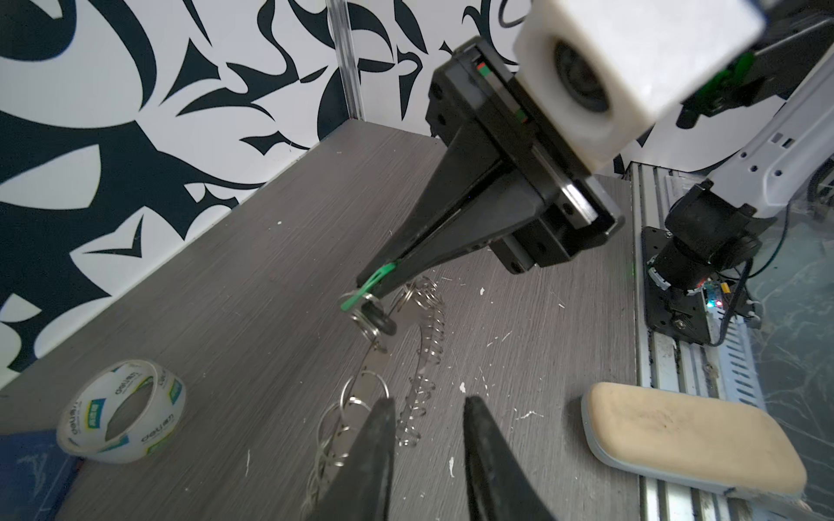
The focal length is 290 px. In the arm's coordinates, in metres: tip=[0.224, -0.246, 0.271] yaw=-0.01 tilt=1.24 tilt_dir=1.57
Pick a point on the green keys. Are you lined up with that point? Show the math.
Green keys: at (367, 284)
Where the gripper would land if lowered vertically: (436, 509)
Error right in the image ≈ -0.022 m
Error up in the image ≈ 0.044 m
Image right, in the arm's axes = (cos(yaw), sin(yaw)) = (cos(-0.01), sin(-0.01)) = (1.000, -0.010)
Image up, in the arm's axes = (-sin(yaw), cos(yaw)) = (0.010, 1.000)
Move = error right · image right + error up · image up = -0.022 · (1.000, -0.010) + 0.044 · (0.010, 1.000) = (-0.022, 0.044) m
New position = tip + move = (0.224, -0.246) + (-0.022, 0.044) = (0.202, -0.202) m
Distance to move = √((-0.022)² + 0.044²) = 0.049 m
Lined up (within 0.02 m)? 0.049 ≥ 0.02, so no
